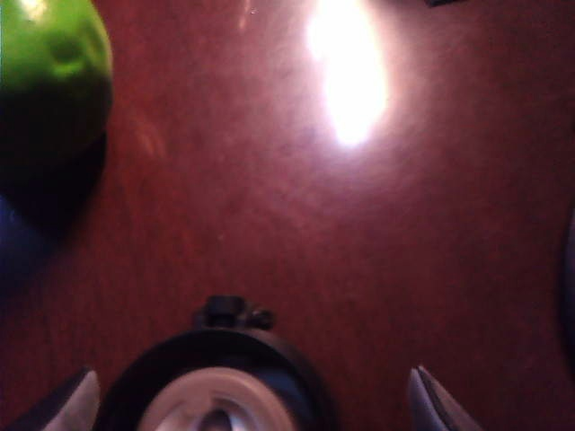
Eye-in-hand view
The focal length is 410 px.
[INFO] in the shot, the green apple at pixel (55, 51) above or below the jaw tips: above
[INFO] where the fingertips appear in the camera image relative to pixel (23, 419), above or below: above
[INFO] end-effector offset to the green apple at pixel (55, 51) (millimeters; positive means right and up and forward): (-63, 59, 66)
